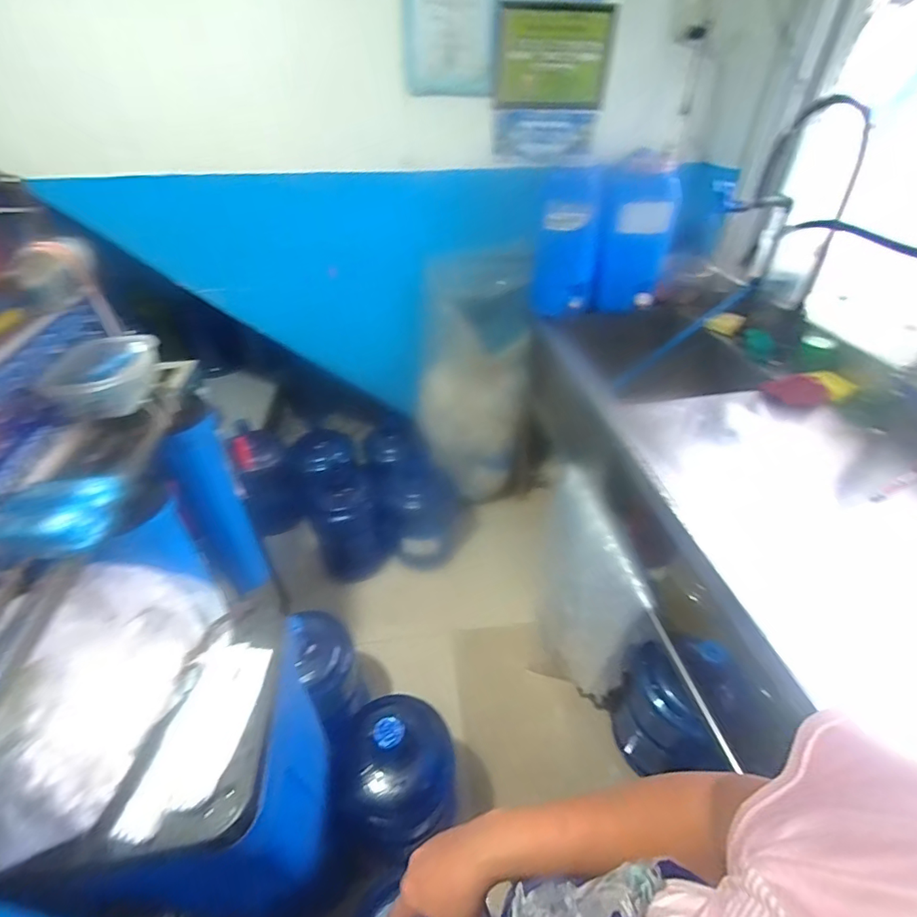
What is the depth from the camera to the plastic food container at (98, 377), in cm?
73.9
